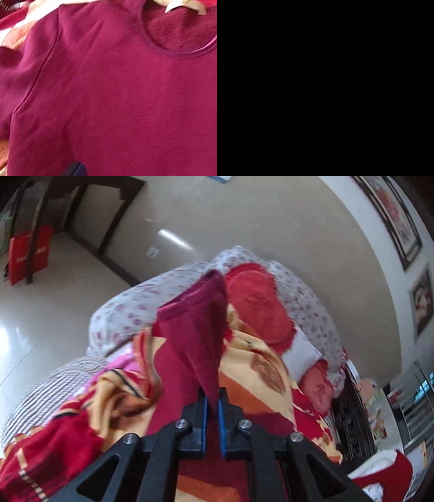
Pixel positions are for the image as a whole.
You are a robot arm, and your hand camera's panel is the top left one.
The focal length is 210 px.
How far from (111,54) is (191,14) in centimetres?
10.2

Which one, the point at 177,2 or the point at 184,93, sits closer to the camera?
the point at 184,93

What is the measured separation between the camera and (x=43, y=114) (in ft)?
0.698

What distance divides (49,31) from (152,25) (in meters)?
0.137

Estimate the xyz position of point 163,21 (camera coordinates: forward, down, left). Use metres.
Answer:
(0.215, -0.074, -0.057)

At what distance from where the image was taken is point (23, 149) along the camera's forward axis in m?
0.189

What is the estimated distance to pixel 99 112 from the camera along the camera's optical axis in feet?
0.642

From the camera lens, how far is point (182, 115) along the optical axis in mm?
164

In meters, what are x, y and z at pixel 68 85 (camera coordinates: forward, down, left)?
(0.223, -0.003, 0.043)

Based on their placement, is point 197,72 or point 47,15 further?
point 47,15

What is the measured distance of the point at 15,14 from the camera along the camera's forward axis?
40.6 cm

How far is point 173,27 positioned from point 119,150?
13.7cm

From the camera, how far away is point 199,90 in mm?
167

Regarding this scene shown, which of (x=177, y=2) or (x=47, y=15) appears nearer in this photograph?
(x=177, y=2)

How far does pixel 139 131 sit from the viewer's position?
0.567 ft

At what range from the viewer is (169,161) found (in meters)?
0.151

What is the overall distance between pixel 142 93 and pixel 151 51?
0.046 m
